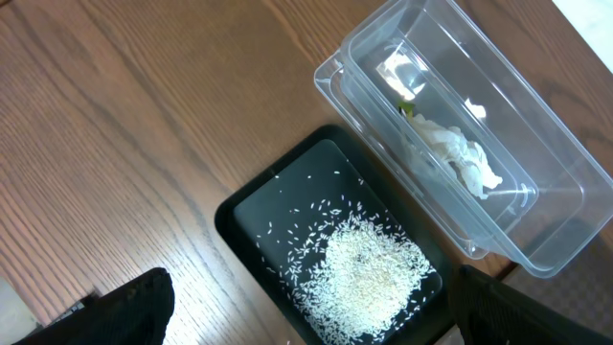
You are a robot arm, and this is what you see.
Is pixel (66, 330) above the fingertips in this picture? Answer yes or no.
No.
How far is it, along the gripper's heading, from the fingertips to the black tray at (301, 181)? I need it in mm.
280 mm.
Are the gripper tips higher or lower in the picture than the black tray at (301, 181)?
Lower.
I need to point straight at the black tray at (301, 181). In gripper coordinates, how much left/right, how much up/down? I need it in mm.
Left: 10 mm and down: 112 mm.
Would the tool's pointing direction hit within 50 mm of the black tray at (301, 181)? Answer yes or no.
No.
